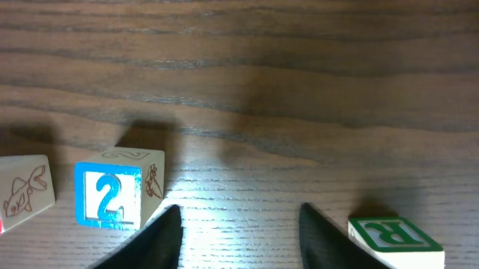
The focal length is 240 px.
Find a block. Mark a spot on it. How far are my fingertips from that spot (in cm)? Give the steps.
Where the fingertips would meet: pixel (236, 222), depth ≈ 9.5 cm
Block: pixel (120, 175), depth ≈ 10.2 cm
Forward = object depth − fingertip depth = 10.2 − 9.5 = 0.7 cm
Right of the fingertips ≈ -4.9 cm
Down from the fingertips ≈ -1.7 cm
Straight-line distance = √(forward² + right² + down²) = √(0.7² + (-4.9)² + (-1.7)²) = 5.2 cm
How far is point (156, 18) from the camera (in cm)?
12.1
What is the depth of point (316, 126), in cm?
12.6
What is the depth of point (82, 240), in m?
0.141
